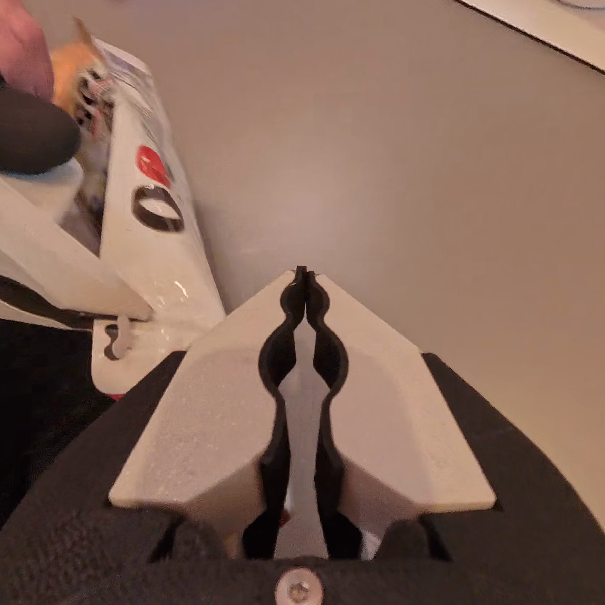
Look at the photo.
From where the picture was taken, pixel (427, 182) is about 0.329 metres away.
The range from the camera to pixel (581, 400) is 0.253 metres.
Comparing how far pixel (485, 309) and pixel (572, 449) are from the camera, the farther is pixel (485, 309).
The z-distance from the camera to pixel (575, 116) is 0.327 metres.
